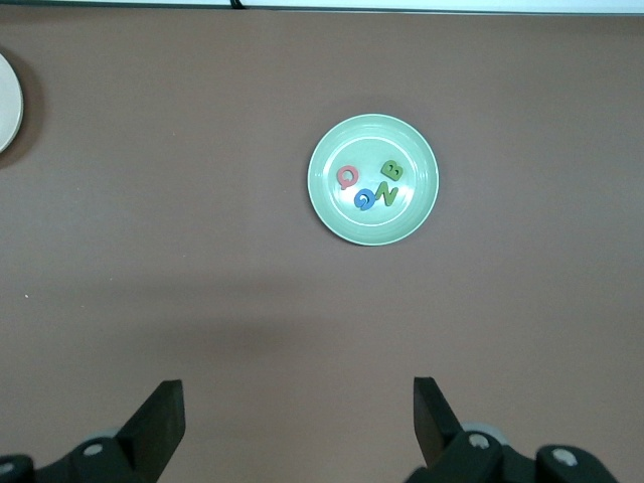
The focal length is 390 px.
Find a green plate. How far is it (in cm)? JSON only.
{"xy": [372, 168], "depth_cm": 60.1}
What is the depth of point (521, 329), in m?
0.62
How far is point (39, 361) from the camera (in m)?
0.60
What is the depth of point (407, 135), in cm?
59.2
